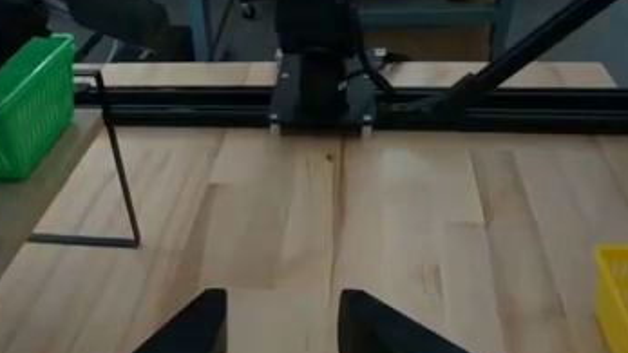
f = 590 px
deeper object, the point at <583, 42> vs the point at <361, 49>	point at <583, 42>
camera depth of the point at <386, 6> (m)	2.3
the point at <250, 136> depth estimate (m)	0.7
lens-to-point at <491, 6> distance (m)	2.2
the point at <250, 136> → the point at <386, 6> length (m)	1.8
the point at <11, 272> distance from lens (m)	0.5
